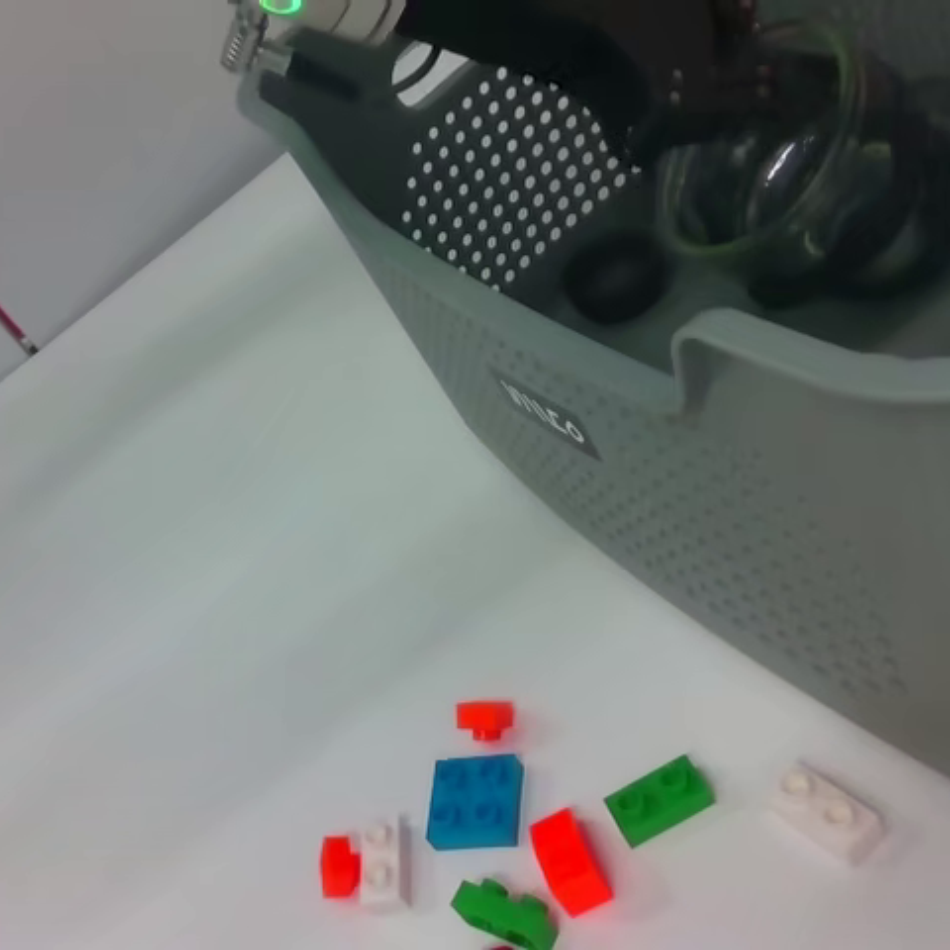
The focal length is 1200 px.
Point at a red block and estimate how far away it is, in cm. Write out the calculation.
Pixel: (574, 879)
Edge pixels: (545, 875), (589, 853)
Apparent size = √((589 − 545)² + (875 − 853)²) = 49 px
Real size ≈ 1.6 cm
Distance = focal length × real size / apparent size = 1200 × 1.6 / 49 = 39.2 cm
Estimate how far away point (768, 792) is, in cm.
38.1
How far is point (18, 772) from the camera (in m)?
0.568
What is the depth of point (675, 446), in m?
0.320
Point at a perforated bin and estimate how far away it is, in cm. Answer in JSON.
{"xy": [755, 464], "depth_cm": 29.0}
